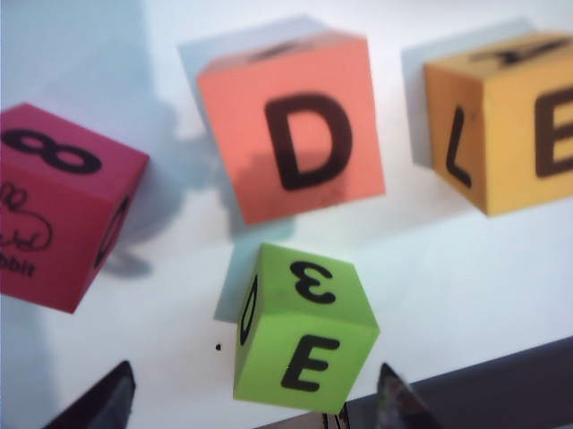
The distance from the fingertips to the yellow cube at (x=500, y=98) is 108mm.
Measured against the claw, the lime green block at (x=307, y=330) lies right.
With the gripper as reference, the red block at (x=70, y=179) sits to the left.
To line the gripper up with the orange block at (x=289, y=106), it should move 7mm to the right and 49mm up.
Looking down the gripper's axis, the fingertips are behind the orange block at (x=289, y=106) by 56mm.
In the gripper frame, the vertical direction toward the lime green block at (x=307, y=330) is down.
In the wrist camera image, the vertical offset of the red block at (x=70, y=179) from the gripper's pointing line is 26mm up.
